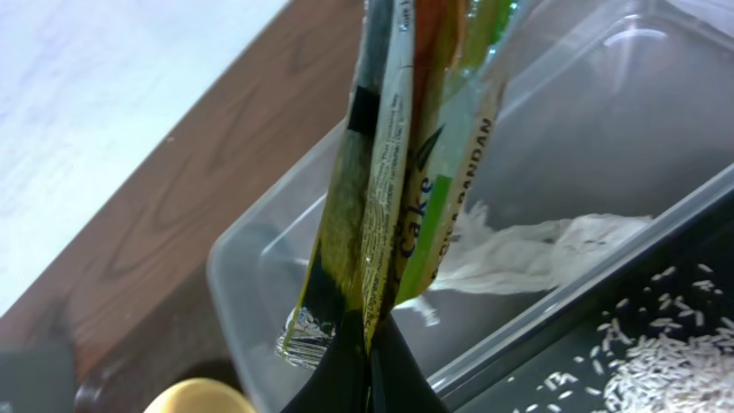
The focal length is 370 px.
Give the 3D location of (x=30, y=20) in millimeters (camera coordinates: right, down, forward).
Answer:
(-299, -166, 332)

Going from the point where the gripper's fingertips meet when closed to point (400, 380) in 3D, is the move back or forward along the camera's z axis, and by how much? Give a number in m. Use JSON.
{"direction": "back", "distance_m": 0.032}

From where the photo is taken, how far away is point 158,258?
1.335 ft

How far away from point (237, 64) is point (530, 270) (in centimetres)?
40.4

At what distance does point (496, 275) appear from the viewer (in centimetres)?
21.4

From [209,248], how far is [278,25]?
267 millimetres

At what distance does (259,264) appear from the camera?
9.72 inches

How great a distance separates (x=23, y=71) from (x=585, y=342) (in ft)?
1.696

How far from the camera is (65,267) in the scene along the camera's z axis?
19.60 inches

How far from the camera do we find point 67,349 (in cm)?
43.8

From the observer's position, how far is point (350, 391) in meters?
0.063

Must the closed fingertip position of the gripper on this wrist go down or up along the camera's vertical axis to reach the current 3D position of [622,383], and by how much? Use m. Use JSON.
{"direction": "down", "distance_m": 0.060}

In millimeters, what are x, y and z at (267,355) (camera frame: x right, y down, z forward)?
(-52, 82, 202)

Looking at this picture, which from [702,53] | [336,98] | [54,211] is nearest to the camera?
[702,53]

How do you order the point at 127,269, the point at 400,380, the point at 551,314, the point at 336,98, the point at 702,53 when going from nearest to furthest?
the point at 400,380
the point at 551,314
the point at 702,53
the point at 336,98
the point at 127,269

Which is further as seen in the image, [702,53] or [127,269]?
[127,269]

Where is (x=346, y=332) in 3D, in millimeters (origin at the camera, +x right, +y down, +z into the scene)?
(-4, 28, 82)

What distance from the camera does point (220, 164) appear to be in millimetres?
404

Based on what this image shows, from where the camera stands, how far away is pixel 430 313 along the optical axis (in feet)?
0.814

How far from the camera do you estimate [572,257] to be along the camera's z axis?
0.609 feet

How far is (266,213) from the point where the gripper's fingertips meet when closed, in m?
0.146

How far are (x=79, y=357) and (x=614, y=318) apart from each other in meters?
0.529

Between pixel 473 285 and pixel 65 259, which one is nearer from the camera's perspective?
pixel 473 285

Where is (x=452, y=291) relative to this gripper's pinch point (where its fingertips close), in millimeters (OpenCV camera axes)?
(59, 23, 150)

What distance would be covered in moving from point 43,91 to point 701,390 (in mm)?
564

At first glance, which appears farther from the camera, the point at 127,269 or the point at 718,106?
the point at 127,269

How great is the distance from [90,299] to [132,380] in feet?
0.464
